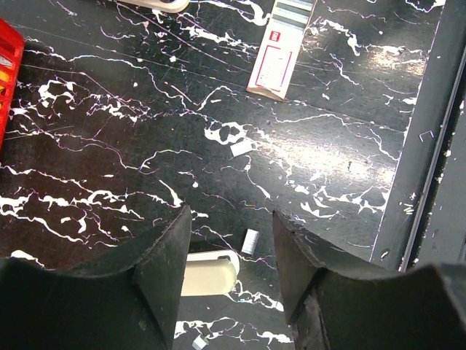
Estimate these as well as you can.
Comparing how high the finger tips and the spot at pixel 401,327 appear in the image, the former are higher.
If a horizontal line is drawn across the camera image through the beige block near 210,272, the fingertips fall above it.
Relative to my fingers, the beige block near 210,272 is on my left.
